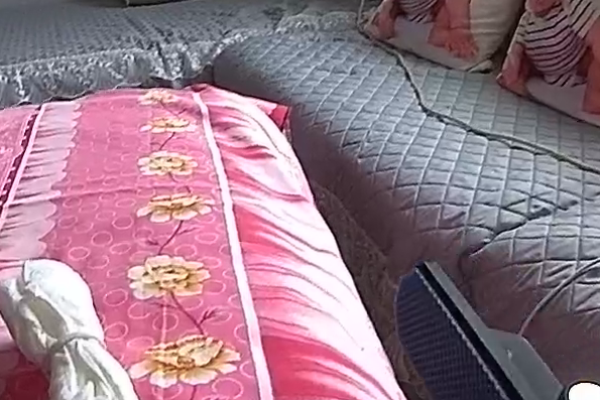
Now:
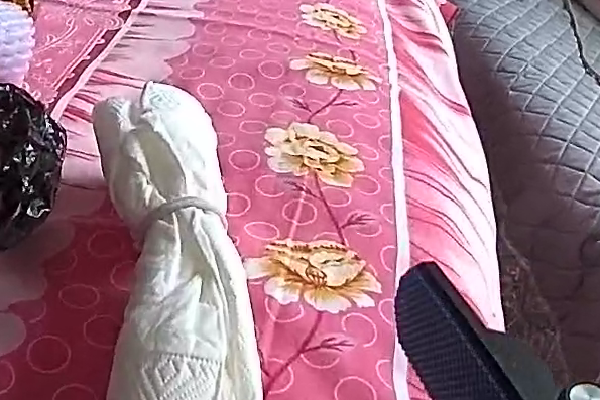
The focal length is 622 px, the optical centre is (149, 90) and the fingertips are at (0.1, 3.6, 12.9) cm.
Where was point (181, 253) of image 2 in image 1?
[74, 370]
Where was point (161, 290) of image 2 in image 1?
[67, 396]
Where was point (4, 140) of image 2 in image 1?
out of view
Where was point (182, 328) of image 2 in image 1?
out of view
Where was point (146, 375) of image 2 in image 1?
out of view
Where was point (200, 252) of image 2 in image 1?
[87, 366]
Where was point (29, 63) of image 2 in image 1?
out of view
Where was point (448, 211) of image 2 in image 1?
[290, 284]
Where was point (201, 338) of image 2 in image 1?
out of view
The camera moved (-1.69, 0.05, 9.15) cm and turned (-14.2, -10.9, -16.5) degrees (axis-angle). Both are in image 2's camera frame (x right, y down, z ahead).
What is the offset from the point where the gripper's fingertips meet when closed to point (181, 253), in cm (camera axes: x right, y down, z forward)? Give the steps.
Same point in image 1: (74, 370)
Lens distortion: too large to triangulate
Depth ≈ 18.8 cm
Right of the camera = (x − centre x) × depth / focal length = (181 − 149) × 18.8 / 622 = 1.0 cm
Down from the camera = (y − centre y) × depth / focal length = (253 − 90) × 18.8 / 622 = 4.9 cm
Offset = (right, down, depth) − fingertips = (1.0, 4.9, 18.8) − (0.1, 3.6, 12.9) = (0.9, 1.3, 5.9) cm
Between the fingers? no
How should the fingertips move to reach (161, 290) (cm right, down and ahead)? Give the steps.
Same point in image 1: (67, 396)
Lens distortion: too large to triangulate
Depth ≈ 17.5 cm
Right of the camera ≈ 0.4 cm
Down from the camera ≈ 5.9 cm
Offset = (right, down, depth) − fingertips = (0.4, 5.9, 17.5) − (0.1, 3.6, 12.9) = (0.3, 2.3, 4.6) cm
Between the fingers? no
